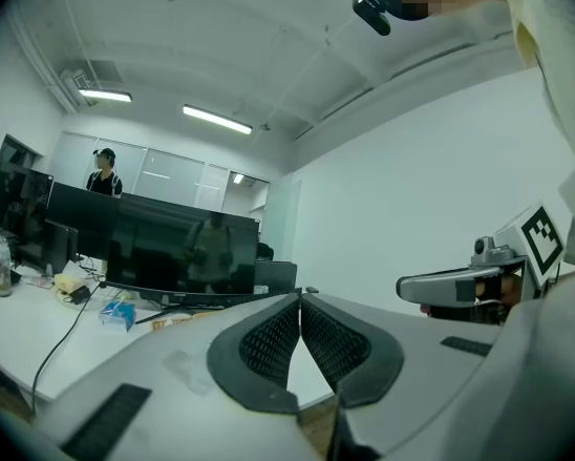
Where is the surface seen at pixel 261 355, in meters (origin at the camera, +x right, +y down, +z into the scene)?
(-0.014, 0.066, 0.073)

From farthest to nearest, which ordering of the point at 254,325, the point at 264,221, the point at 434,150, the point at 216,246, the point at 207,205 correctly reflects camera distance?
the point at 264,221, the point at 207,205, the point at 434,150, the point at 216,246, the point at 254,325

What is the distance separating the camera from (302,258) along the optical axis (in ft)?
7.570

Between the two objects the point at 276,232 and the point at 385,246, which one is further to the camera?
the point at 276,232

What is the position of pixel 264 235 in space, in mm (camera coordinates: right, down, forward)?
(-457, 109, 3190)

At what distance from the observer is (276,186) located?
3.203 m

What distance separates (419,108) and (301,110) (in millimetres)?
2106

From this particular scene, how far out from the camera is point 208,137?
2.699 m

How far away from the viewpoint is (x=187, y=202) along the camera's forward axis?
2.641m

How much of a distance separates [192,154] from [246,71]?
5.841 feet

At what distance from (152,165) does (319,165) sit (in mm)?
3006

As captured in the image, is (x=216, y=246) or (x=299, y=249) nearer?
(x=216, y=246)

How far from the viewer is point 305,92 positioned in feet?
7.061

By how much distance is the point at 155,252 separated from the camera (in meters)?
0.517

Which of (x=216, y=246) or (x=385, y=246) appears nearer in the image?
(x=216, y=246)

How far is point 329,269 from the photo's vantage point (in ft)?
6.014

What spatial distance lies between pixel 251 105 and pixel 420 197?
3.137 m

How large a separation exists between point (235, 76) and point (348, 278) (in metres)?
3.377

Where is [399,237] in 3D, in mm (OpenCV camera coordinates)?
(970, 80, 1199)

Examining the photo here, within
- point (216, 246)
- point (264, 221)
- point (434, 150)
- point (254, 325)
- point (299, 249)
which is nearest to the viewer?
point (254, 325)

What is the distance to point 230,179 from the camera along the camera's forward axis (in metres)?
3.097

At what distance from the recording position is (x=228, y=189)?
10.547 ft
